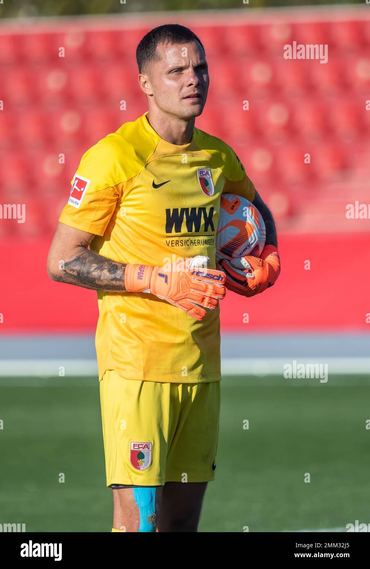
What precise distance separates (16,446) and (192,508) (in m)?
3.28

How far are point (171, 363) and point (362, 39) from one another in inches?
502

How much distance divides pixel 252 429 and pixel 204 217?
149 inches

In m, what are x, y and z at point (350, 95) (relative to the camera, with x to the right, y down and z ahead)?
(3.05, -3.48, 14.49)

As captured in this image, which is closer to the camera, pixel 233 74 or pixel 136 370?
pixel 136 370

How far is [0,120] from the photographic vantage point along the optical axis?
1477 centimetres

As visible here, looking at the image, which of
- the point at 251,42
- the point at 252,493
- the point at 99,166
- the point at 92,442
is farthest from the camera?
the point at 251,42

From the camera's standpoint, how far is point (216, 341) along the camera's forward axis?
10.9 ft

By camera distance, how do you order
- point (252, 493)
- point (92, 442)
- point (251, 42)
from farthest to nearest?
point (251, 42) → point (92, 442) → point (252, 493)

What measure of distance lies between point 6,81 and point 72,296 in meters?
5.61

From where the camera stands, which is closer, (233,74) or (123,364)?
(123,364)

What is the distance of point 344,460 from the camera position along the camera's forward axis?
5.82 meters

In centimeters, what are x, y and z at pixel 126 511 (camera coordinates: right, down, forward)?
(-23, 87, 303)

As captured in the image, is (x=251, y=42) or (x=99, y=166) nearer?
(x=99, y=166)

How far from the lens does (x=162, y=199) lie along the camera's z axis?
310 centimetres

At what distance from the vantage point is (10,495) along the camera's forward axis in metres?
5.14

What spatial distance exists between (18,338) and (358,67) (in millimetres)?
8014

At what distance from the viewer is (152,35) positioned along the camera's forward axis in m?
3.20

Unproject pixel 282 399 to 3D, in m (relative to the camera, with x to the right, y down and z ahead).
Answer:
(0.94, 1.11, 7.64)

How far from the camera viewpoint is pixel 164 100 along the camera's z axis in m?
3.14

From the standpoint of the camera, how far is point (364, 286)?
11.1 m

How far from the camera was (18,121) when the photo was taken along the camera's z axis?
1483 cm
